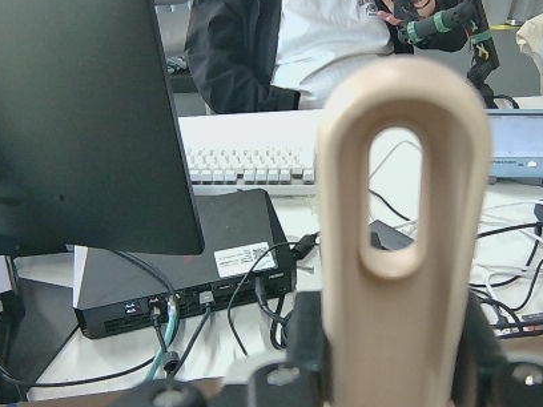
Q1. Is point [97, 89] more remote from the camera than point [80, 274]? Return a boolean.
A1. false

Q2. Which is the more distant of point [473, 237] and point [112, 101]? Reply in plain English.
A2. I'd go with point [112, 101].

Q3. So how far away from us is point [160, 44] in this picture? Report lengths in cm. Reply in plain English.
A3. 50.7 cm from the camera.

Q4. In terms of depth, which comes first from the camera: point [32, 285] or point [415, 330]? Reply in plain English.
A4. Point [415, 330] is in front.

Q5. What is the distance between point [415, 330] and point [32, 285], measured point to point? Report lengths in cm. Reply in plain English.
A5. 77.1 cm

